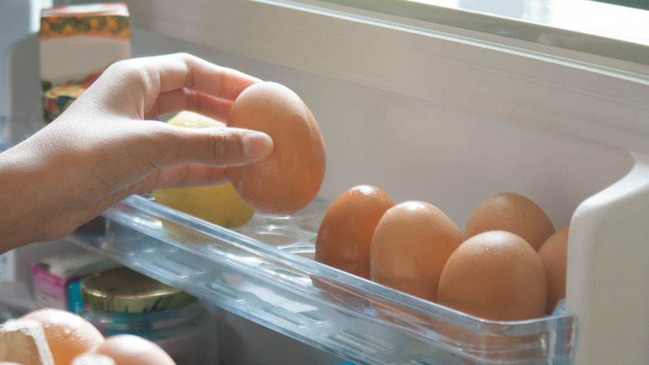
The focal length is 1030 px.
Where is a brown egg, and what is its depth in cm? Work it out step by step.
Position in the image: (289, 151)
Edge pixels: (269, 82), (287, 214)
Apparent span = √((287 − 269)² + (214 − 82)²) = 133 px
Actual span ≈ 5.8 cm
Distance from the camera = focal length × actual span ÷ apparent span = 1030 × 5.8 ÷ 133 = 44.9 cm
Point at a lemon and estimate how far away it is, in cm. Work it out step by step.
Position in the image: (205, 197)
Edge pixels: (175, 115), (220, 225)
Apparent span = √((220 − 175)² + (225 − 115)²) = 119 px
Actual span ≈ 6.1 cm
Distance from the camera = focal length × actual span ÷ apparent span = 1030 × 6.1 ÷ 119 = 52.8 cm
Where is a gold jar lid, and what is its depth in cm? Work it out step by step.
Position in the image: (131, 292)
Edge pixels: (81, 287), (195, 299)
Apparent span = √((195 − 81)² + (299 − 287)²) = 115 px
Actual span ≈ 6.5 cm
Distance from the camera = focal length × actual span ÷ apparent span = 1030 × 6.5 ÷ 115 = 58.2 cm
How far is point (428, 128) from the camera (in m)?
0.51
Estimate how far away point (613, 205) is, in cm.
37.9
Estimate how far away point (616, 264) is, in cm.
38.6
